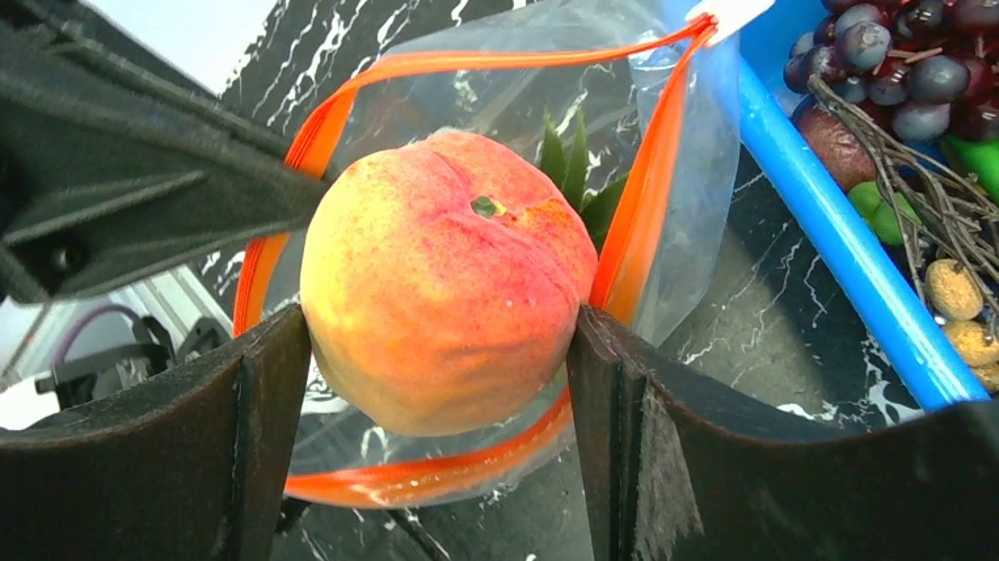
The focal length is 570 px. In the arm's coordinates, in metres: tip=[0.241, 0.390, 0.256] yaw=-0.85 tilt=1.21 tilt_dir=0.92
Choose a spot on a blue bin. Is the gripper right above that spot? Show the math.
Blue bin: pixel (932, 378)
Going straight down, the gripper lands at: (441, 317)
Offset right in the picture ≈ 0.126 m
Offset up in the picture ≈ -0.015 m
Picture right, in the arm's axes = (cos(yaw), sin(yaw)) = (cos(-0.85), sin(-0.85)) = (0.660, -0.751)
Picture up, in the arm's axes = (-sin(yaw), cos(yaw)) = (0.751, 0.660)
Move = offset right * picture right + offset up * picture up = 0.126 * (0.660, -0.751) + (-0.015) * (0.751, 0.660) = (0.072, -0.105) m
Goal = tip + move = (0.241, 0.390) + (0.072, -0.105) = (0.313, 0.285) m
Length of the move = sqrt(0.072^2 + (-0.105)^2) = 0.127 m
Lined up (within 0.02 m)? 0.127 >= 0.02, so no
